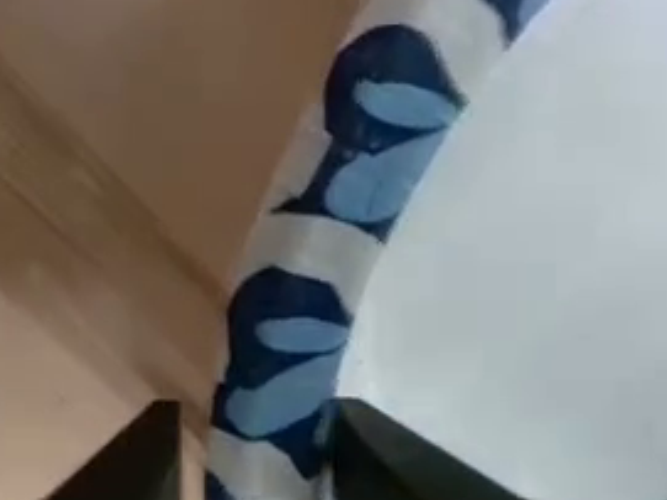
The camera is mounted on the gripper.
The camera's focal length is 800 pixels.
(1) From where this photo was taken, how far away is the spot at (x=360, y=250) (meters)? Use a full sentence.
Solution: Relative to the camera, the spot at (x=360, y=250) sits at a depth of 0.084 m.
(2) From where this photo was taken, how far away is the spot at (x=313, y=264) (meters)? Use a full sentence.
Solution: Relative to the camera, the spot at (x=313, y=264) sits at a depth of 0.082 m.
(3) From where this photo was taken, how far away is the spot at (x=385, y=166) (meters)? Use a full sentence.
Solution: Relative to the camera, the spot at (x=385, y=166) sits at a depth of 0.082 m.
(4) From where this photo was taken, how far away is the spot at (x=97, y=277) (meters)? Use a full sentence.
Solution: Relative to the camera, the spot at (x=97, y=277) sits at a depth of 0.133 m.
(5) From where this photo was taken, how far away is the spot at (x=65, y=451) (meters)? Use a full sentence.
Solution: Relative to the camera, the spot at (x=65, y=451) sits at a depth of 0.144 m.
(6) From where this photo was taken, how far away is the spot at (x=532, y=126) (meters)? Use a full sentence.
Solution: Relative to the camera, the spot at (x=532, y=126) sits at a depth of 0.136 m.
